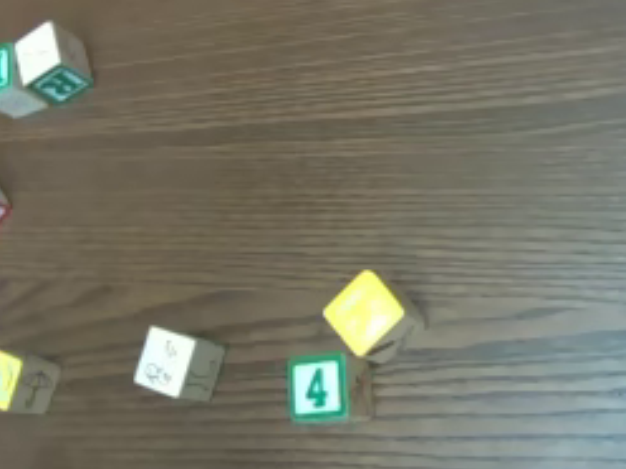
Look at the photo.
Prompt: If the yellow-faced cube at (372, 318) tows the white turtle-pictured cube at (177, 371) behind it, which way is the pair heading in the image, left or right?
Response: right

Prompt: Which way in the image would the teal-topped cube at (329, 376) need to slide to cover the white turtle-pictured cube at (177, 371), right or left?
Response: left

